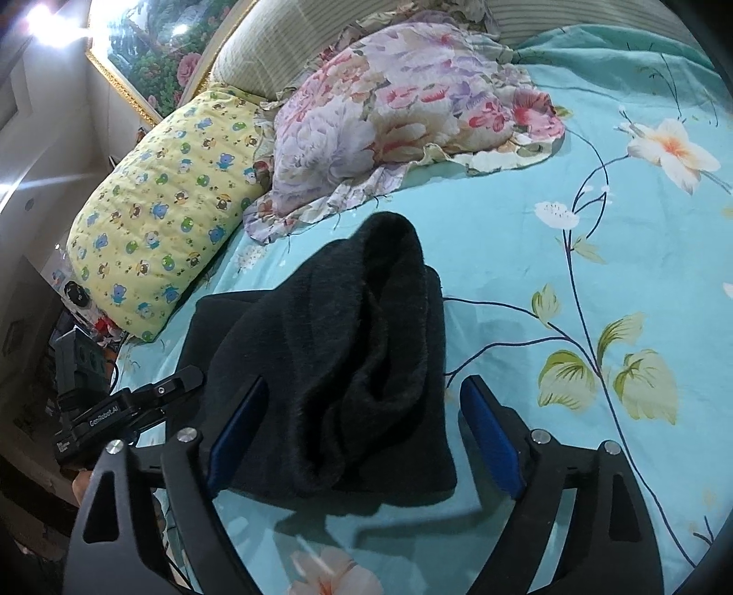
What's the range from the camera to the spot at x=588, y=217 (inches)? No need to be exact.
It's roughly 5 in from the lens.
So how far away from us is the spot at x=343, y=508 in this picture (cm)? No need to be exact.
Maybe 13 cm.
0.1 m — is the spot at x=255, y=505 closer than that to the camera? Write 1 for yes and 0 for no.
0
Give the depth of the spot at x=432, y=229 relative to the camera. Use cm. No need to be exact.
Looks like 22 cm.
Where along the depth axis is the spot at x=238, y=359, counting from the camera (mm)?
Its depth is about 144 mm.
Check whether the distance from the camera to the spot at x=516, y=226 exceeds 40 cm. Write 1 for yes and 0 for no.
0
